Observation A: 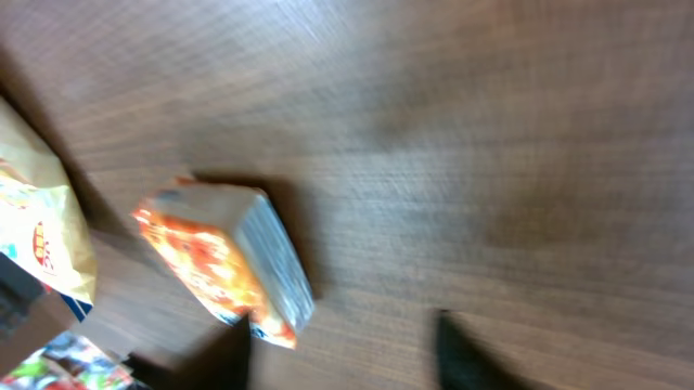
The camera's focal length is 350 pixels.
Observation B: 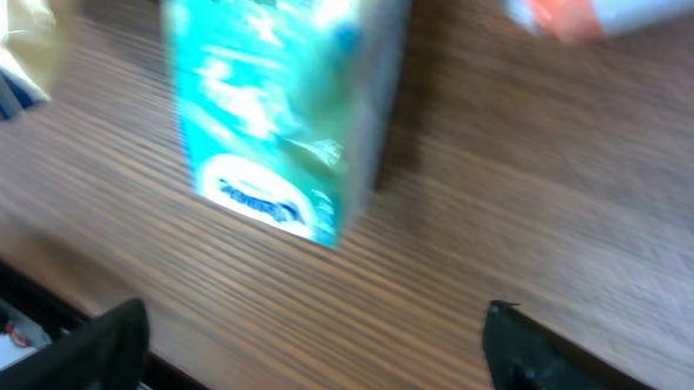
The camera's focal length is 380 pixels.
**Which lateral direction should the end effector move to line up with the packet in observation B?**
Left

